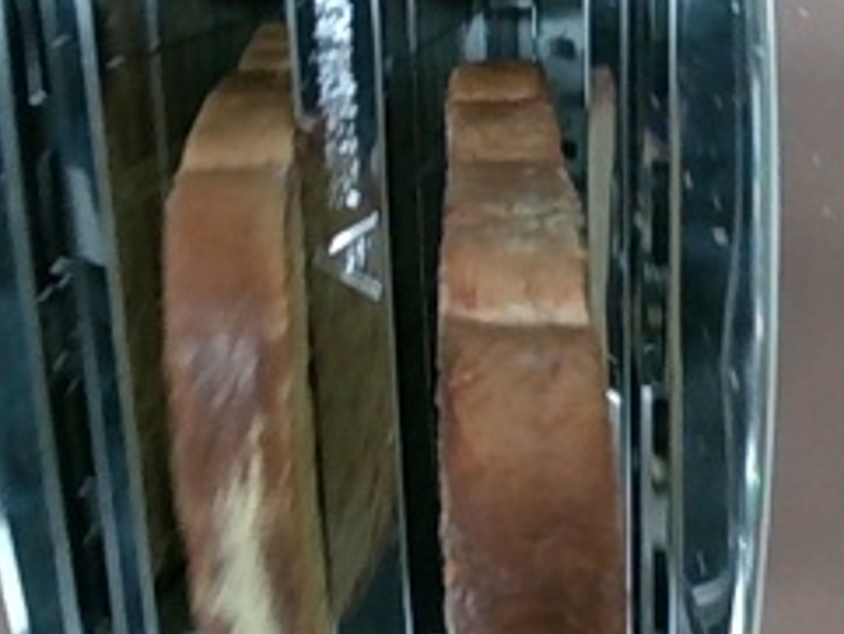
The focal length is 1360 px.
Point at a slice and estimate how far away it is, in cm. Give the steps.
Position in the image: (527, 446)
Edges: (438, 403), (602, 397)
Span in pixels = √((602 - 438)² + (403 - 397)²) = 164 px
Actual span ≈ 1.7 cm
Depth = focal length · actual span / span in pixels = 1360 · 1.7 / 164 = 14.1 cm
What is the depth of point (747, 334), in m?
0.250
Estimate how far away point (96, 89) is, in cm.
24.0
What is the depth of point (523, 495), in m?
0.131
